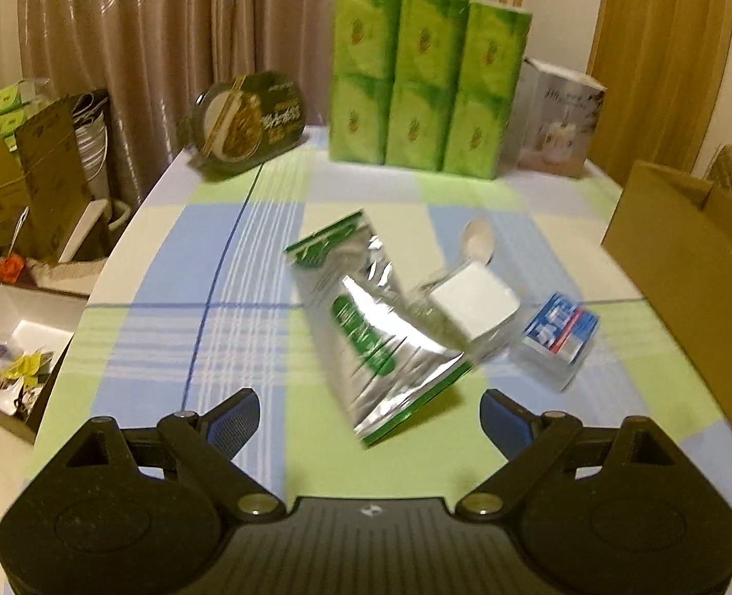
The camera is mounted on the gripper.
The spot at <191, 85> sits 115.3 centimeters from the camera.
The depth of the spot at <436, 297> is 30.0 centimeters.
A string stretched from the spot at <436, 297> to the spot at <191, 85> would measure 134.9 centimeters.
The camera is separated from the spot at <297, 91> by 52.5 centimeters.
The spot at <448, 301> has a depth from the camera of 29.7 centimeters.
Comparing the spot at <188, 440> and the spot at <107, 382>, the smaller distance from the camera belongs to the spot at <188, 440>.
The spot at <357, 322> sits 25.4 centimeters from the camera.
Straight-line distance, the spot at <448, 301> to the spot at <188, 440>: 24.3 centimeters.
